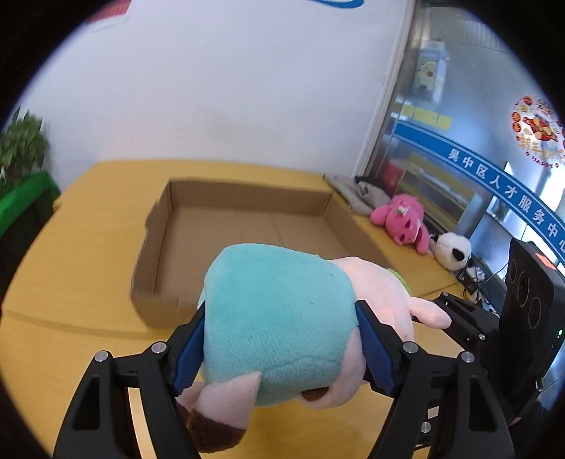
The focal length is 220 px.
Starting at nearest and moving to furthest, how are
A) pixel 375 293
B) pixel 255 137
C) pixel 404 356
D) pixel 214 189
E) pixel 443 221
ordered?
pixel 404 356 → pixel 375 293 → pixel 214 189 → pixel 443 221 → pixel 255 137

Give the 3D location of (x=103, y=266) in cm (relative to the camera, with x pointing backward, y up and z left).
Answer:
(-30.6, -4.2, 34.0)

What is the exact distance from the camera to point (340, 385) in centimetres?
8.6

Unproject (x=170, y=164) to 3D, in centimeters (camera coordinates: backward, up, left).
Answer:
(-77.8, 33.8, 47.5)

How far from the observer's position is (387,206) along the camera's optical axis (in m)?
0.658

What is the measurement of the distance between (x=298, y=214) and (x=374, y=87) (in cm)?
86.3

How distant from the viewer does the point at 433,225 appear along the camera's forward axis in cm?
77.5

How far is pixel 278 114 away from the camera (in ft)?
2.760

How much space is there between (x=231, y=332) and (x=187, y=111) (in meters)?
0.950

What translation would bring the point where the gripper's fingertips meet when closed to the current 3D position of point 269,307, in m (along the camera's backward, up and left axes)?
(0.046, 0.009, 0.005)

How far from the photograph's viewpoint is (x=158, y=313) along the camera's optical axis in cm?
23.0

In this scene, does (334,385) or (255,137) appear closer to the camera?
(334,385)

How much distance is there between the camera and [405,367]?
60 millimetres

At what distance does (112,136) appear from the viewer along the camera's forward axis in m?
0.650

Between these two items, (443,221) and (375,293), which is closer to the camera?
(375,293)

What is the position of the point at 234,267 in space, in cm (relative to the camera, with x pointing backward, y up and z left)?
(-9.3, -1.0, 2.1)

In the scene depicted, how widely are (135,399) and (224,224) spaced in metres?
0.415

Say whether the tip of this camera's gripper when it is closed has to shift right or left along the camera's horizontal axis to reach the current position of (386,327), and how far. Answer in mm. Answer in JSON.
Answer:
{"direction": "right", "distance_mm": 45}

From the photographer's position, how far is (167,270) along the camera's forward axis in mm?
345

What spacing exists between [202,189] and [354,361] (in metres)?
0.519

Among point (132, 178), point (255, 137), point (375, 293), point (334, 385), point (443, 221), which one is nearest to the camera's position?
point (334, 385)

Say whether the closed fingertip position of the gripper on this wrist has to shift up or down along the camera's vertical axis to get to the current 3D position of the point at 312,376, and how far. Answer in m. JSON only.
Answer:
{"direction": "down", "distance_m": 0.021}

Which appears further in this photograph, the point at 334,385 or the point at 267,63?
the point at 267,63

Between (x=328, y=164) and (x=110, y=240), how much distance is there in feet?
3.366

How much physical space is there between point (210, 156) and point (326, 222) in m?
0.619

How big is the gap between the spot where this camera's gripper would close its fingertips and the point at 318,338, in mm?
50

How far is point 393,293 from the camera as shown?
4.89 inches
